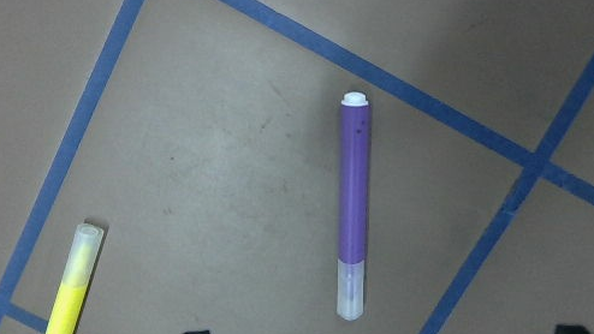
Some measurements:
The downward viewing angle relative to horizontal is 74 deg.
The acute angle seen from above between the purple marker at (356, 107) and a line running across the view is 90 deg.
